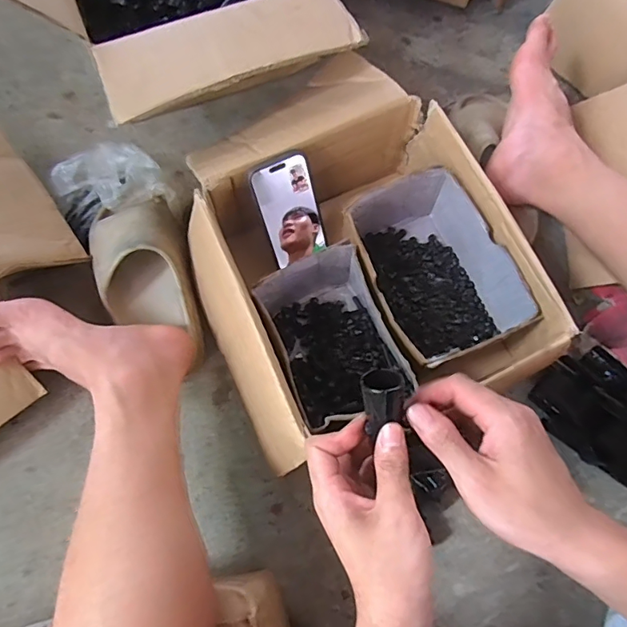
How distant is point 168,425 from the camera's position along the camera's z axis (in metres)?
0.466

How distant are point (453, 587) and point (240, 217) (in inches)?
19.30

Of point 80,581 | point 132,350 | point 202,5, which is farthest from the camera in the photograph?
point 202,5

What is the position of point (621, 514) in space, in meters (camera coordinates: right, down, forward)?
(0.351, 0.230, 0.549)

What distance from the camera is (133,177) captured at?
1.968 feet

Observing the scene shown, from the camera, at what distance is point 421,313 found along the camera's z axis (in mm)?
593

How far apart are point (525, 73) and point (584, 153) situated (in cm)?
13.0

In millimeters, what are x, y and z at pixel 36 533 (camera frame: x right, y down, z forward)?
(-314, 250, 545)

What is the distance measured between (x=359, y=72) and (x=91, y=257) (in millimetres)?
401

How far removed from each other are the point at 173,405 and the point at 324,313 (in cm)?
20.8

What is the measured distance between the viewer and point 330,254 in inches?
21.52

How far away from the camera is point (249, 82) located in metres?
0.550

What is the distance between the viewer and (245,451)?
0.575m

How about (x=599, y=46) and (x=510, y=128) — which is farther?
(x=599, y=46)

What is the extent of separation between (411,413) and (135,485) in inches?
9.67

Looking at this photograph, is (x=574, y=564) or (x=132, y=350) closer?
(x=574, y=564)

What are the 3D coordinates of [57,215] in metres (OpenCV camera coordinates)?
(-0.315, -0.120, 0.592)

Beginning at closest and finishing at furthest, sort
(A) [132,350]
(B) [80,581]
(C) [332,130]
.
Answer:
(B) [80,581] → (A) [132,350] → (C) [332,130]

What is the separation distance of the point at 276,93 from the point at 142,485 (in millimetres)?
580

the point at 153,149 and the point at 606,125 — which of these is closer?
the point at 606,125

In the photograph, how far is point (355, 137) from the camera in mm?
591

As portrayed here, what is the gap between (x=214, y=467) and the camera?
555 millimetres

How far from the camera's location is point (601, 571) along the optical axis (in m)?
0.290
